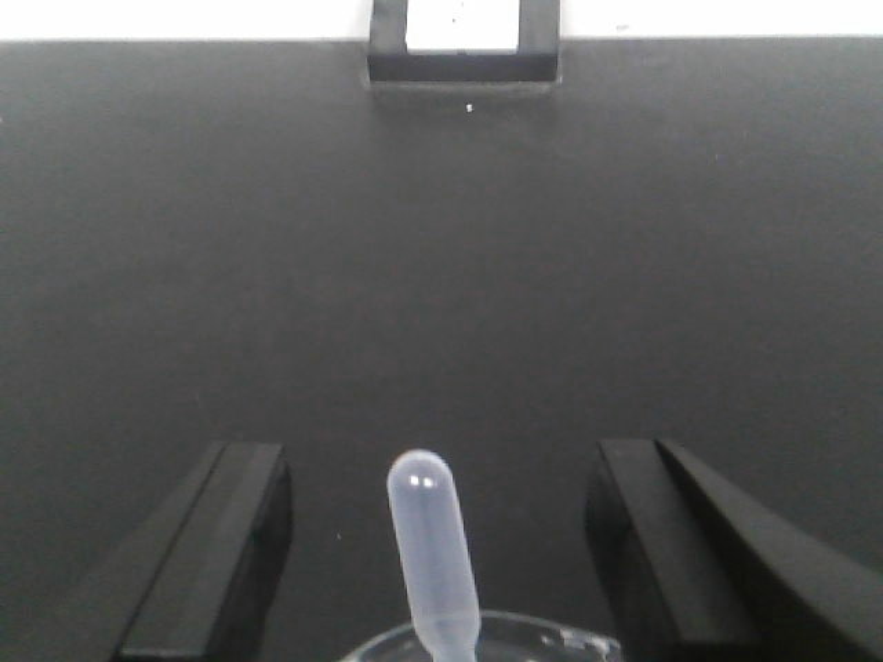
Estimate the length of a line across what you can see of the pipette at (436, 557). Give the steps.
True span ≈ 1.4 cm
Opposite edges: (402, 564), (467, 551)
Span in pixels = √((467 − 402)² + (564 − 551)²) = 66 px
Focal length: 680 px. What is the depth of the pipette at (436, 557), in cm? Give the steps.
Depth = focal length × true span ÷ span in pixels = 680 × 1.4 ÷ 66 = 14.4 cm
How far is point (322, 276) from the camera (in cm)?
36.9
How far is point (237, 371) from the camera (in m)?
0.32
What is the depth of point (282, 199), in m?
0.43
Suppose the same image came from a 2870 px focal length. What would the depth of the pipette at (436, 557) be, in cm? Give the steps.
Depth = focal length × true span ÷ span in pixels = 2870 × 1.4 ÷ 66 = 60.9 cm
